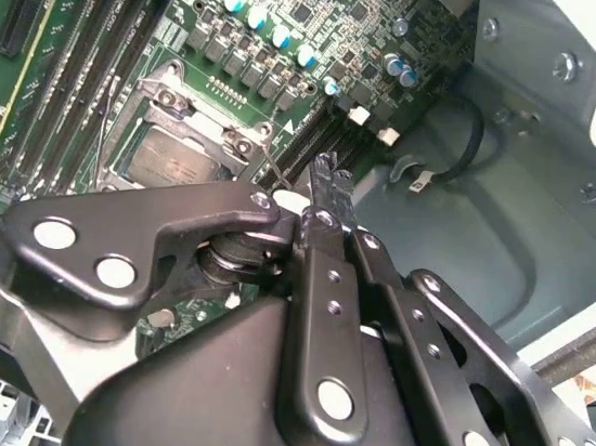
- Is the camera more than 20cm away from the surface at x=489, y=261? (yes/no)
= No.
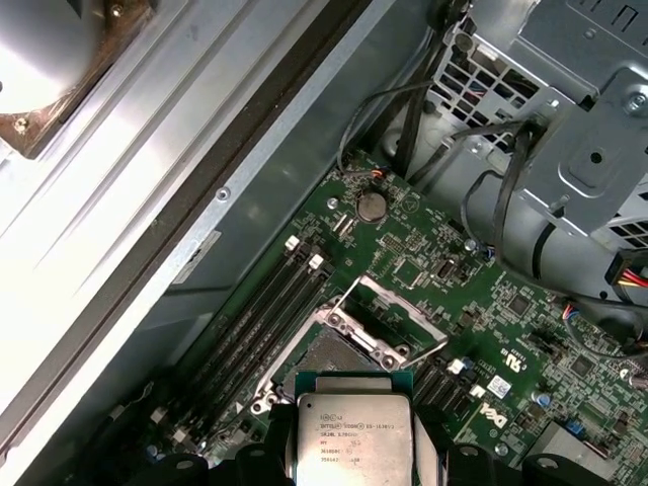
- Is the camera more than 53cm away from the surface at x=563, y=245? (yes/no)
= No.
